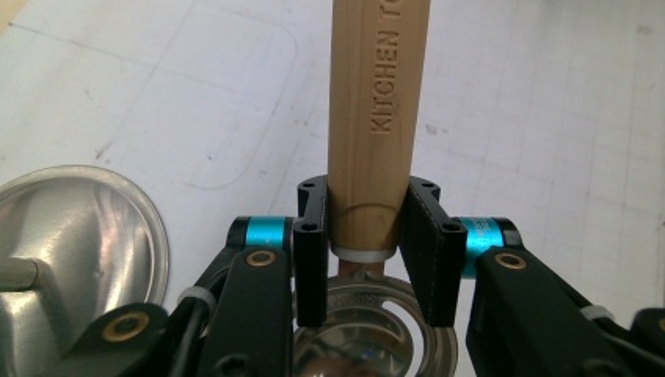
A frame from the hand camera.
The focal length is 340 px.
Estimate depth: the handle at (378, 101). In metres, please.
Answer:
0.082 metres
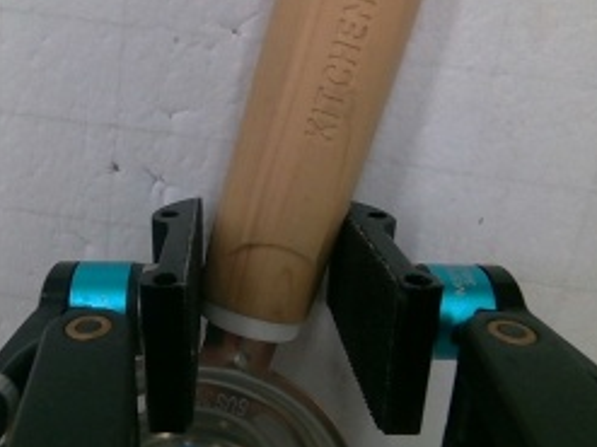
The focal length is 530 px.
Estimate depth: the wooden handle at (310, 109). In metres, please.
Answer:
0.078 metres
